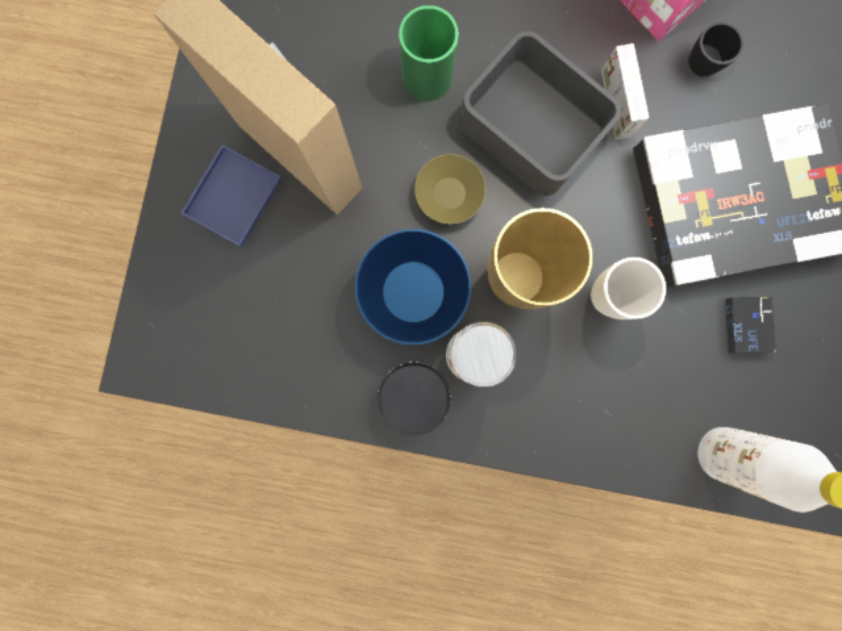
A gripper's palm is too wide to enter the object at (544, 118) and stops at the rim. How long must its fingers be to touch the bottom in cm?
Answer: 5.6 centimeters
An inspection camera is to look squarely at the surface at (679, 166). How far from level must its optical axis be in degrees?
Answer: 90 degrees
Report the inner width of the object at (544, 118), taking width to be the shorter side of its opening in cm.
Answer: 11.2 centimeters
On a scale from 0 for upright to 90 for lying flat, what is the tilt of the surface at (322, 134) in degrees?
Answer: 0 degrees
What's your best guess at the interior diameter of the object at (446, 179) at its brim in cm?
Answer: 8.4 centimeters
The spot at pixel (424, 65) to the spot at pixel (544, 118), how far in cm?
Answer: 17.5 centimeters
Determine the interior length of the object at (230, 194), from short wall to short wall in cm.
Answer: 9.5 centimeters
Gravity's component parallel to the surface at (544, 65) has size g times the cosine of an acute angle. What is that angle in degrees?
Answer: 0 degrees
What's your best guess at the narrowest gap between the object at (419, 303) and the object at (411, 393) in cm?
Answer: 2.6 centimeters
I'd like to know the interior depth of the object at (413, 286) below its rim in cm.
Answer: 5.4 centimeters
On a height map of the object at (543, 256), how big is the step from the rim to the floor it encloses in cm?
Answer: 14.5 centimeters
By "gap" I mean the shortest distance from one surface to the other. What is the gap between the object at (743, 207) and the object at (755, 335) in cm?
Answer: 2.7 centimeters
